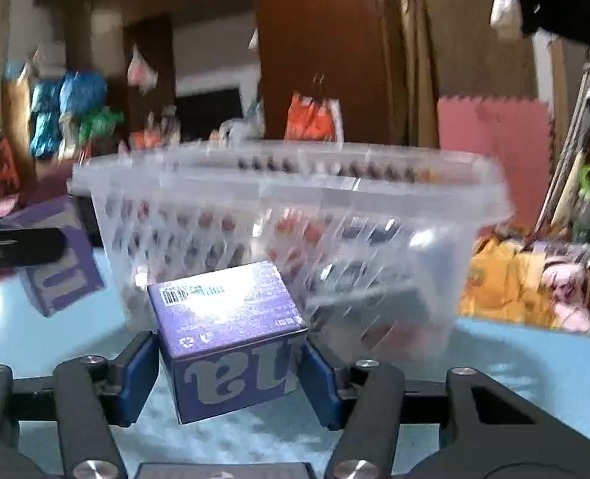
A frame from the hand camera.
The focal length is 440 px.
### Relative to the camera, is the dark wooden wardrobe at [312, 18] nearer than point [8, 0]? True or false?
true

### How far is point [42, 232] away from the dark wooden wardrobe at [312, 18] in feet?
8.3 ft

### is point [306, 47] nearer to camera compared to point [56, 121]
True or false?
true

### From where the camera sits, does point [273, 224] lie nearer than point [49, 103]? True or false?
true

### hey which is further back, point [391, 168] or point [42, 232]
point [391, 168]

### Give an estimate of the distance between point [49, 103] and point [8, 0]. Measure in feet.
4.1 ft

